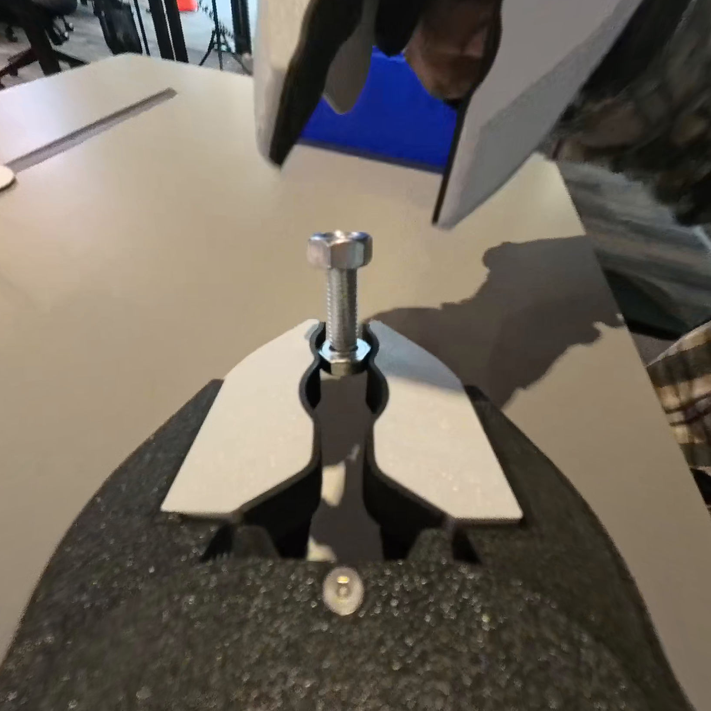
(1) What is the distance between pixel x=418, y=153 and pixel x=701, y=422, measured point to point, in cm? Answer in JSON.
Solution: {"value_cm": 40.1}
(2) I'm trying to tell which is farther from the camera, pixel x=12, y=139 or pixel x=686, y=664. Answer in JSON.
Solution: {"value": "pixel x=12, y=139"}
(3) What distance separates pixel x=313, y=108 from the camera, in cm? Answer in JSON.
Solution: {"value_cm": 9.3}
